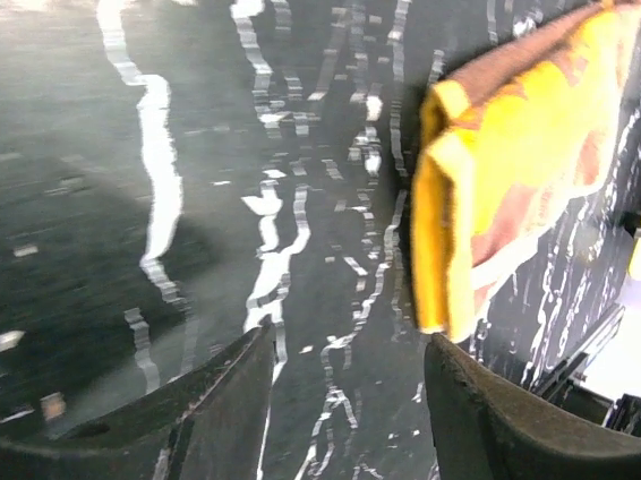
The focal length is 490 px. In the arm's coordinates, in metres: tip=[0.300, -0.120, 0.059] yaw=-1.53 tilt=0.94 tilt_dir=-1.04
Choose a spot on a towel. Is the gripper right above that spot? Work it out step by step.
Towel: pixel (519, 116)
Going straight down, the gripper lands at: (253, 293)
Gap right in the image ≈ 0.137 m
Gap up in the image ≈ 0.046 m
Image right, in the arm's axes = (cos(yaw), sin(yaw)) = (cos(-1.53), sin(-1.53)) = (0.041, -0.999)
Image up, in the arm's axes = (-sin(yaw), cos(yaw)) = (0.999, 0.041)
Move = gap right × image right + gap up × image up = 0.137 × (0.041, -0.999) + 0.046 × (0.999, 0.041) = (0.052, -0.135) m
Target = tip + move = (0.300, -0.120) + (0.052, -0.135) = (0.352, -0.255) m
Length of the move = √(0.052² + (-0.135)²) = 0.145 m
Lined up (within 0.02 m)? 0.145 ≥ 0.02, so no
